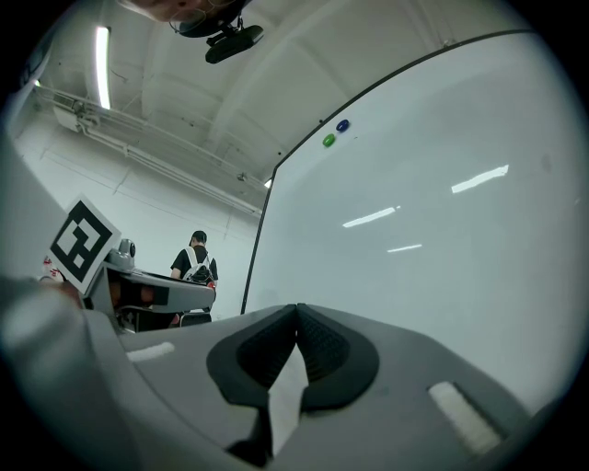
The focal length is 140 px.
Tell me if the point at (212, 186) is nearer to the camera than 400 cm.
yes
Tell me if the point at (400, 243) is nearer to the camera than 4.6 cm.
no
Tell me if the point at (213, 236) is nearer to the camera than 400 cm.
yes
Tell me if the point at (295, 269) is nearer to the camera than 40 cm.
yes
